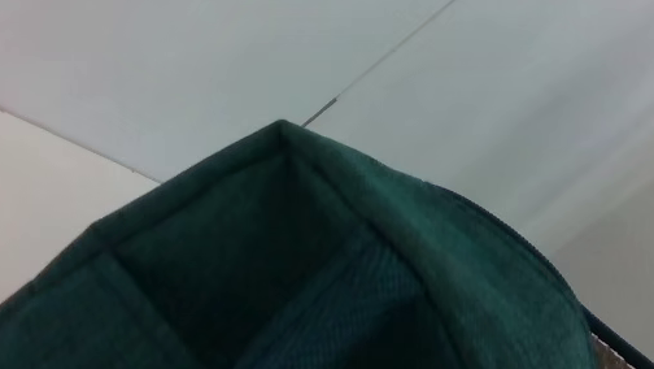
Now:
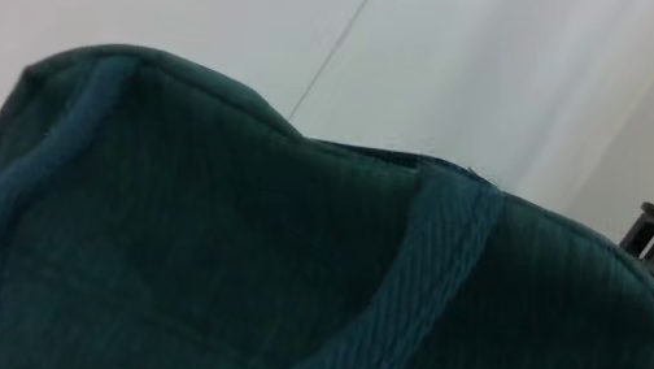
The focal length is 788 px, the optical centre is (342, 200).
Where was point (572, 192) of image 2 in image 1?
[599, 216]
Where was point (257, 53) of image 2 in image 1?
[359, 1]
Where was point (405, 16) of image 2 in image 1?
[516, 3]
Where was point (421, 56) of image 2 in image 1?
[514, 48]
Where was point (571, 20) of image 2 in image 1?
out of view
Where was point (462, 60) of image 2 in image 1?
[552, 62]
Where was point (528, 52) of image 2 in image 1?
[616, 72]
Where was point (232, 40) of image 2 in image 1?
out of view
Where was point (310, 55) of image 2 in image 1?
[410, 17]
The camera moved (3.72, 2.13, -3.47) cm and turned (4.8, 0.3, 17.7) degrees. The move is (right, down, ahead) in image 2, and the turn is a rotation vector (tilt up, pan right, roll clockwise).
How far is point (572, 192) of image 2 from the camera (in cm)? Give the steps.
Same point in image 1: (599, 216)
Lens distortion: small
With the camera's turn undone = (599, 216) rotated by (-4.8, -0.3, -17.7) degrees = (598, 203)
Shift in x = 598 - 572 = 26 px
Pixels from centre = 598 - 342 = 256 px
Depth = (focal length × move right - pixels from centre × move ahead) / shift = (788 × 3.72 - 256 × (-3.47)) / 26 = (2931.36 - (-888.32)) / 26 = 3819.68 / 26 = 146.9 cm
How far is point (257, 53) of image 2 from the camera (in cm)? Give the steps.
Same point in image 1: (359, 1)
Lens distortion: small
With the camera's turn undone = (359, 1) rotated by (-4.8, -0.3, -17.7) degrees = (304, 74)
Shift in x = 304 - 257 = 47 px
Pixels from centre = 304 - 342 = -38 px
Depth = (focal length × move right - pixels from centre × move ahead) / shift = (788 × 3.72 - (-38) × (-3.47)) / 47 = (2931.36 - 131.86) / 47 = 2799.5 / 47 = 59.6 cm
